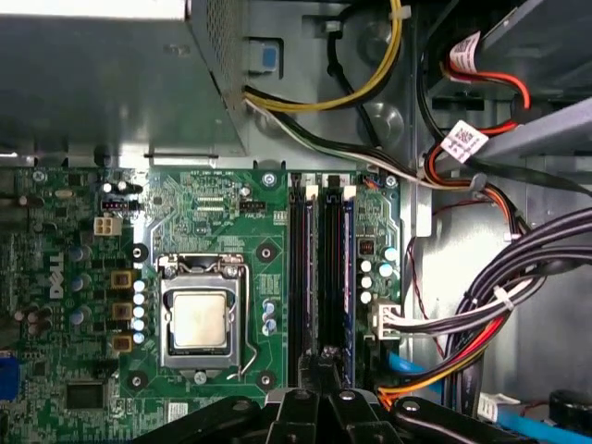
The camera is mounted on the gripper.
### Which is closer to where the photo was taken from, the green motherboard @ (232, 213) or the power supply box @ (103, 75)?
the power supply box

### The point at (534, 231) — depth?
about 17 cm

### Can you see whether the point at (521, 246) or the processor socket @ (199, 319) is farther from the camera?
the processor socket @ (199, 319)

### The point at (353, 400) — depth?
about 10 cm

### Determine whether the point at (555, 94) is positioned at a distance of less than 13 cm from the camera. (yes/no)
no

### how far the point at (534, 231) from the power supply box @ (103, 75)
about 18 cm

